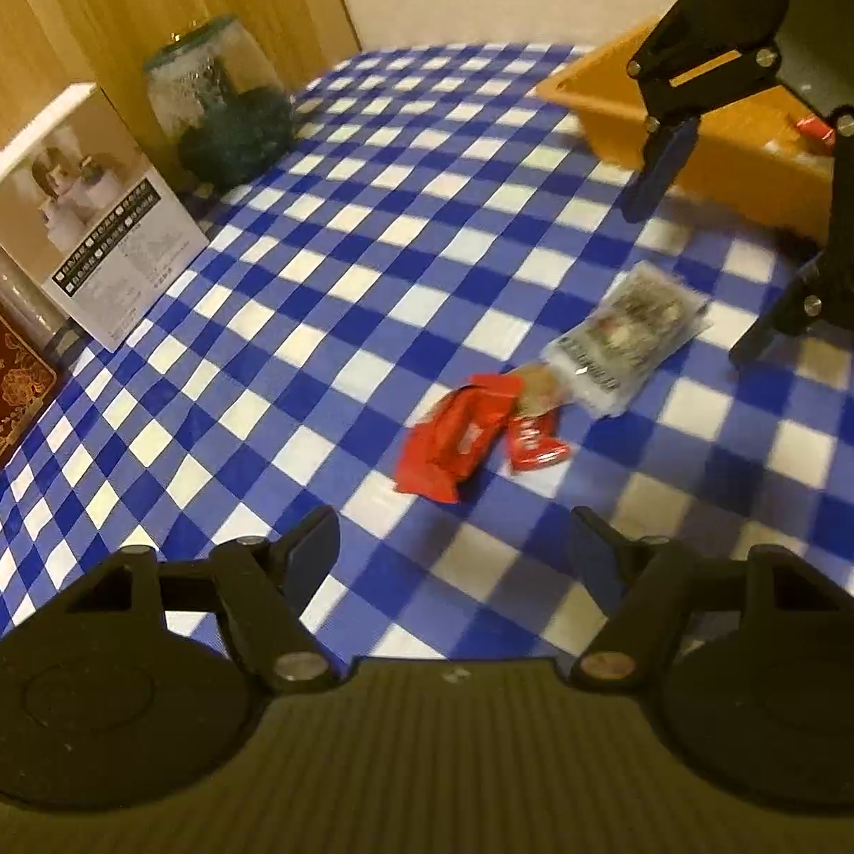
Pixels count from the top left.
Tip to tip, the large red wrapper near (459,435) measures about 3 inches.
Between the small red wrapper near (536,439) and the red snack, the one that comes first in depth is the small red wrapper.
In the depth comparison of the white box and the orange tray, the closer one is the orange tray.
The direct distance between the white box near (82,217) and the orange tray near (715,140) works out to 17 inches.
